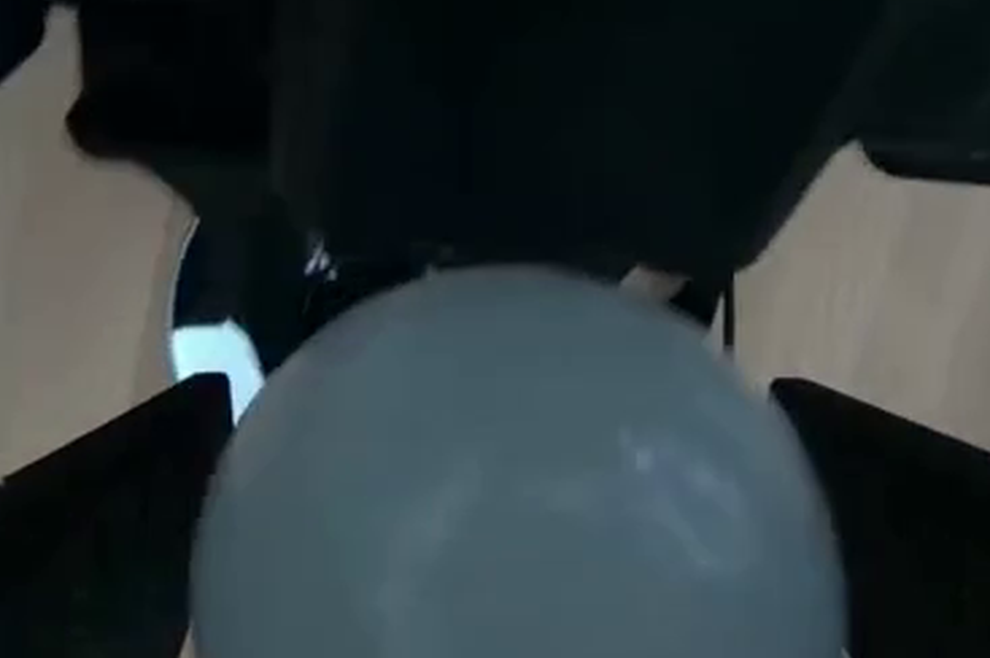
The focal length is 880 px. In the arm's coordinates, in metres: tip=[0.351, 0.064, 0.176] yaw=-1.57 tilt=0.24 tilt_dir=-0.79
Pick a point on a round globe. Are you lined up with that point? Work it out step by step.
Round globe: pixel (521, 492)
Where the gripper would land: (502, 403)
Offset right in the picture ≈ -0.007 m, ignoring height (the point only appears right of the landing spot because of the viewpoint)
Offset up in the picture ≈ 0.004 m
Picture right, in the arm's axes = (cos(yaw), sin(yaw)) = (cos(-1.57), sin(-1.57)) = (0.001, -1.000)
Picture up, in the arm's axes = (-sin(yaw), cos(yaw)) = (1.000, 0.001)
Move = offset right * picture right + offset up * picture up = -0.007 * (0.001, -1.000) + 0.004 * (1.000, 0.001) = (0.004, 0.007) m
Goal = tip + move = (0.351, 0.064) + (0.004, 0.007) = (0.355, 0.071) m
Length of the move = sqrt(0.004^2 + 0.007^2) = 0.008 m
Lined up (within 0.02 m)? 0.008 < 0.02, so yes
